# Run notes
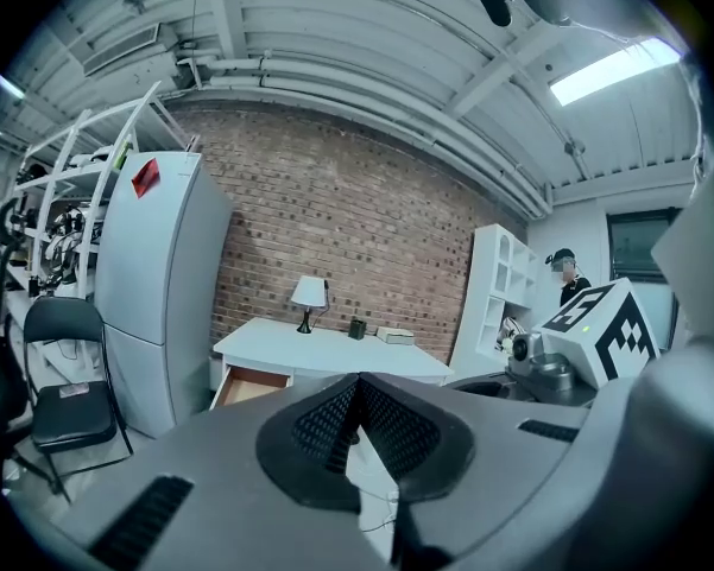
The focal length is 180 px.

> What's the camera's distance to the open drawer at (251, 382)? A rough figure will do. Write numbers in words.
Twenty-nine inches
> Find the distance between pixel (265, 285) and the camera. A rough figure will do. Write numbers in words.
Forty-six inches
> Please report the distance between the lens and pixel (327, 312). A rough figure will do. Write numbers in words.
Fifty-two inches
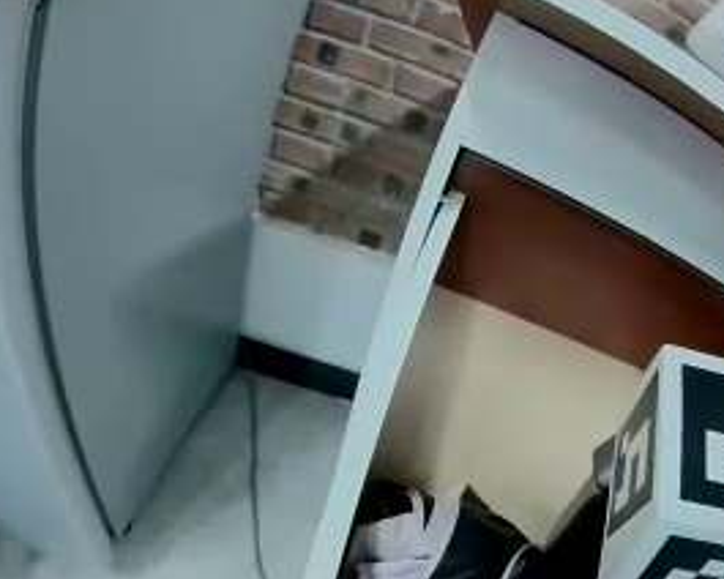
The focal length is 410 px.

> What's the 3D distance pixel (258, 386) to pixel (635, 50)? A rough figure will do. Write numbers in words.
Thirty-six inches
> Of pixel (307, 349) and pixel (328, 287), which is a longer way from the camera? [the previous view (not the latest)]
Pixel (328, 287)
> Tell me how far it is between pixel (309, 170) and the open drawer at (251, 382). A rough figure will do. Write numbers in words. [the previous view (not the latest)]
Fifty-seven inches
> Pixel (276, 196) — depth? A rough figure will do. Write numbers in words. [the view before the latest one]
Forty-six inches
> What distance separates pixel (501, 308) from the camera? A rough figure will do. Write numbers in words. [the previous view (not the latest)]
Fifty-eight inches
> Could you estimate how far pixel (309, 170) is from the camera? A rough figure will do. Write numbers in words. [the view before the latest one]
Forty-eight inches
